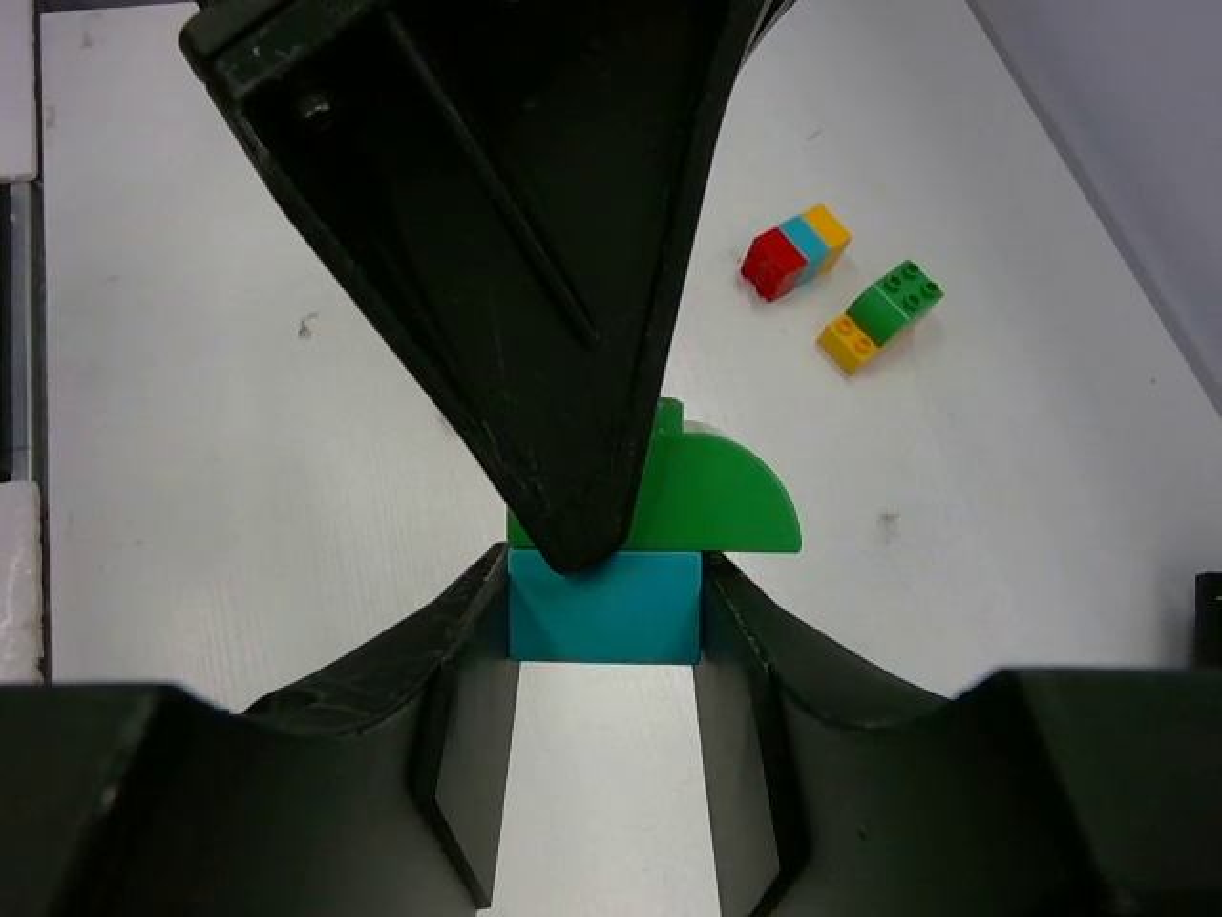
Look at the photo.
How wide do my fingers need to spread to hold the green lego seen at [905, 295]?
3.1 centimeters.
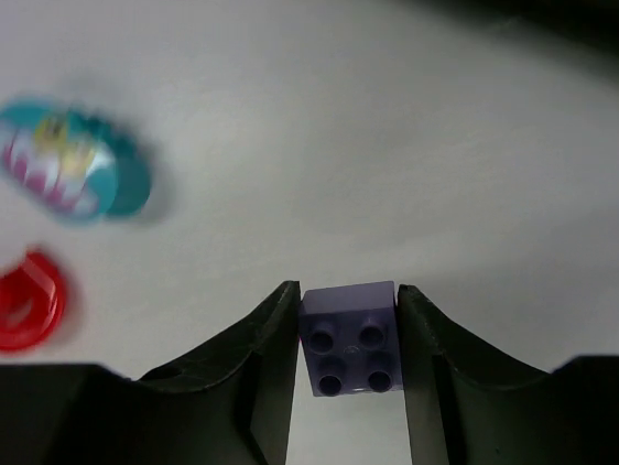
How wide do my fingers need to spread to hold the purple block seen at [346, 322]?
2.9 centimeters.
